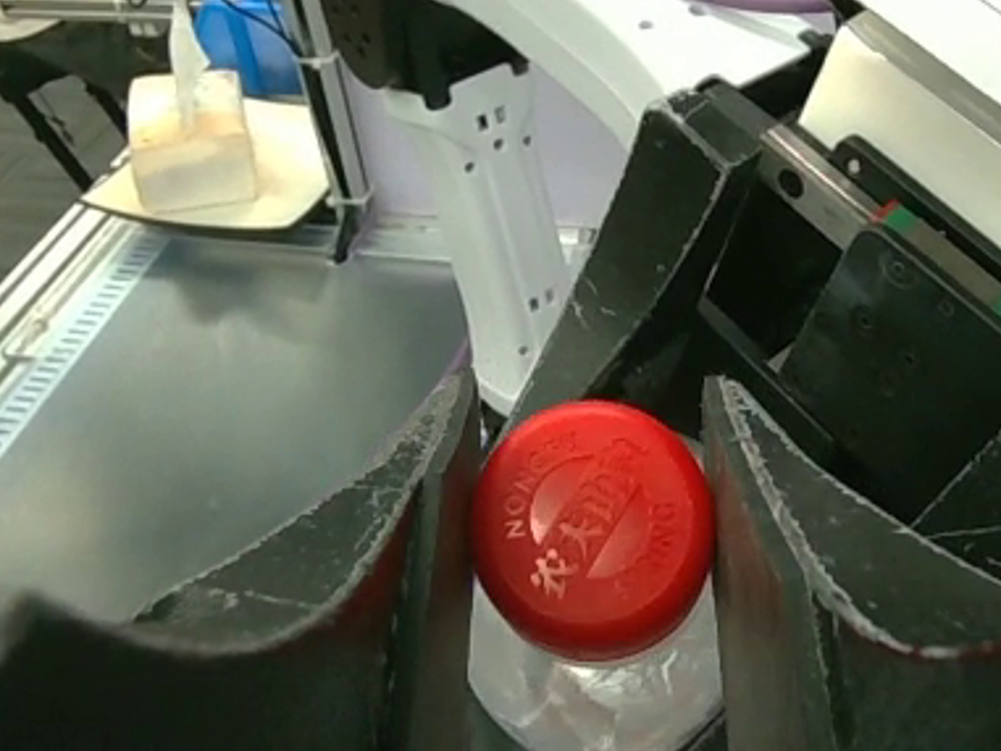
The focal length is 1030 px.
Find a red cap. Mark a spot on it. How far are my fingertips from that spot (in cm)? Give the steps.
Where the fingertips would meet: pixel (596, 408), depth ≈ 14.9 cm
Red cap: pixel (595, 510), depth ≈ 12.6 cm
Ahead = object depth − fingertip depth = 12.6 − 14.9 = -2.3 cm
Right of the fingertips ≈ 0.0 cm
Down from the fingertips ≈ 1.0 cm
Total distance = √(ahead² + right² + down²) = √((-2.3)² + 0.0² + 1.0²) = 2.5 cm
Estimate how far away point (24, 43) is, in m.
1.51
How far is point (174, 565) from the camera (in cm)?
67.9
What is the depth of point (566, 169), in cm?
89.6
